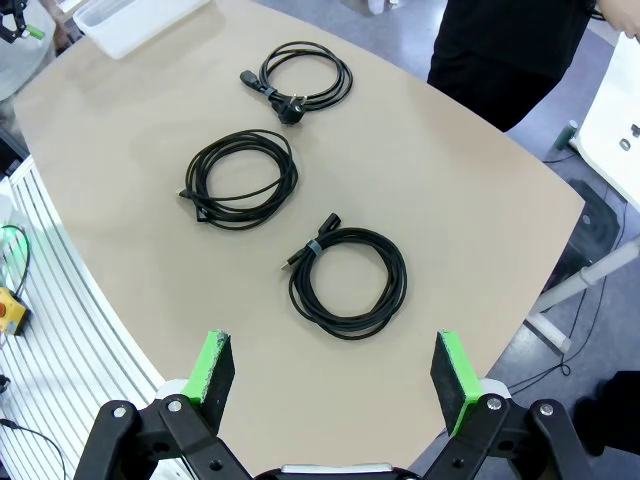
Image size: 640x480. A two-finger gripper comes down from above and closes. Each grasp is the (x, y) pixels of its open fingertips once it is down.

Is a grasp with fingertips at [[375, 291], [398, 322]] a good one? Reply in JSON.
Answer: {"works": true}

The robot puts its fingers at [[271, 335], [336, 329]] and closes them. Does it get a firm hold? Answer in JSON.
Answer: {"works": false, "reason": "finger_hits_object"}

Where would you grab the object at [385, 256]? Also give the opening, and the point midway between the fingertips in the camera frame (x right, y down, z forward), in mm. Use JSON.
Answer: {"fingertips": [[282, 278], [320, 279]], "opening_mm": 48, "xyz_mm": [-23, 36, 440]}

